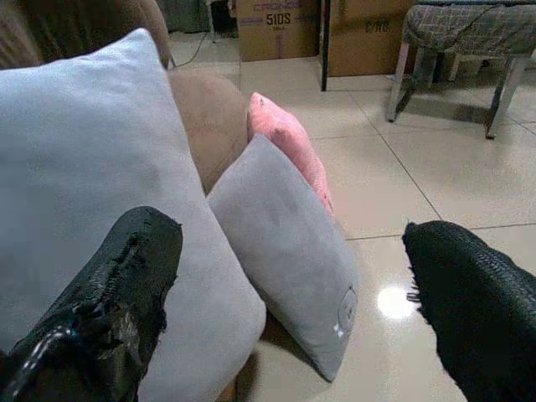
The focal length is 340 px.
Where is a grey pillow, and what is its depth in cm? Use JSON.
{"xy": [295, 255], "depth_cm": 52.5}
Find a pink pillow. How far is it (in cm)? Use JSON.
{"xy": [269, 121], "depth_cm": 65.9}
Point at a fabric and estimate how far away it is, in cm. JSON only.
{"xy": [94, 150], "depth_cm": 25.9}
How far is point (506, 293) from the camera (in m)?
0.065
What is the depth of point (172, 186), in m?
0.311
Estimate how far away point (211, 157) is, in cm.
56.1
